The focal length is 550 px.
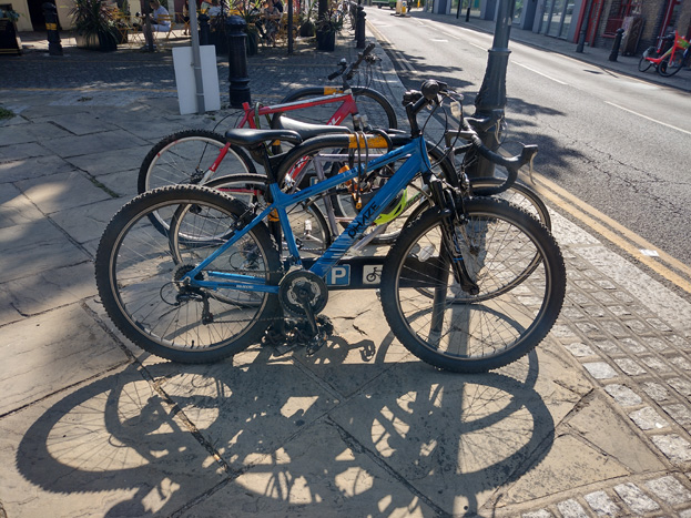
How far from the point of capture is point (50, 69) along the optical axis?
1237 centimetres

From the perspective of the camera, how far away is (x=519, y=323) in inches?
139

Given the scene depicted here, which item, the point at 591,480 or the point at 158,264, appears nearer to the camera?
the point at 591,480

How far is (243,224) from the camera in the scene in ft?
9.37

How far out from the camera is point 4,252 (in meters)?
4.09

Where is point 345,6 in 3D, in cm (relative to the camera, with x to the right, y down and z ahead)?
(0, -1110, 2412)

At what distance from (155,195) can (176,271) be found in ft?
1.43

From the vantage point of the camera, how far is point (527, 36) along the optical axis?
3061 cm

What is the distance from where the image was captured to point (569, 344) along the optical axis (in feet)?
11.1

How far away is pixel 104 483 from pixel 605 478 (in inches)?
84.4

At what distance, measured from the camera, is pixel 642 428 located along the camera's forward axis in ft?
8.88

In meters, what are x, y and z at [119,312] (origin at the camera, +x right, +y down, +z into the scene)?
(-1.20, 0.28, 2.92)

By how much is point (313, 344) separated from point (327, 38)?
16.8 m

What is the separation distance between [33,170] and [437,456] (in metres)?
5.24

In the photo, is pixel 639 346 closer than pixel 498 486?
No

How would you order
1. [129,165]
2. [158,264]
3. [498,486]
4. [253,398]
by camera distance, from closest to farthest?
[498,486] < [253,398] < [158,264] < [129,165]

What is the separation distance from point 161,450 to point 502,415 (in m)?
1.65

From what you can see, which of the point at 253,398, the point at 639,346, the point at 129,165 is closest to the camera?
the point at 253,398

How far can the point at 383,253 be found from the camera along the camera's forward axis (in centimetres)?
444

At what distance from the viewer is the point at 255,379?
2.95 meters

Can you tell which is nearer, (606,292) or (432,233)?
(432,233)

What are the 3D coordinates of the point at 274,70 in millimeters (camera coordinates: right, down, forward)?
(-1750, -4649, 13555)

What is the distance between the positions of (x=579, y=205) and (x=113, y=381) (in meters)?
4.89
